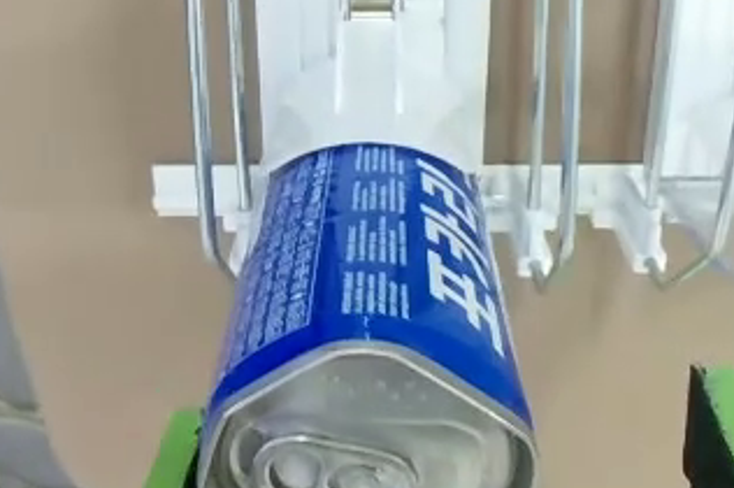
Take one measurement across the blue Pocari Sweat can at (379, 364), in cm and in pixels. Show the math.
Physical size: about 4.9 cm
Opposite edges: (229, 327), (527, 401)
Size in pixels = sqrt((527 - 229)^2 + (401 - 327)^2) = 307 px
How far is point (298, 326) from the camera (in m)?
0.12
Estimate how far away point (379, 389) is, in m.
0.12
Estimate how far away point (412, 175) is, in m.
0.16
